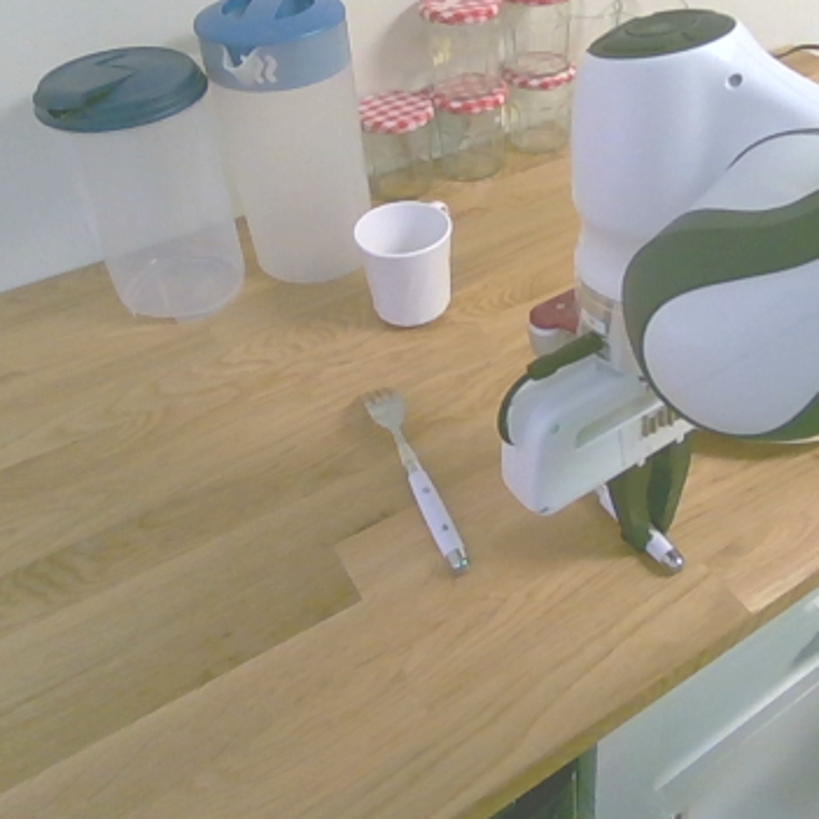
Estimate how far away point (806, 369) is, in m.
0.32
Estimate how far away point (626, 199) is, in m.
0.43
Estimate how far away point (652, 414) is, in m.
0.52
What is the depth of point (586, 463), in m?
0.51
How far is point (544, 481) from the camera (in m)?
0.49
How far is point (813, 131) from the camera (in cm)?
39.4
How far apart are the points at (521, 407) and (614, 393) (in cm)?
5.3
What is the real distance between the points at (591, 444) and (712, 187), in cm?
16.2
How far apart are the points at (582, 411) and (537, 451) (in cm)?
3.1
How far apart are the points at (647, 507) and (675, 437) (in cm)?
5.9
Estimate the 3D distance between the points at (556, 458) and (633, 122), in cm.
18.7
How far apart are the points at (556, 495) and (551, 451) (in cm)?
3.5
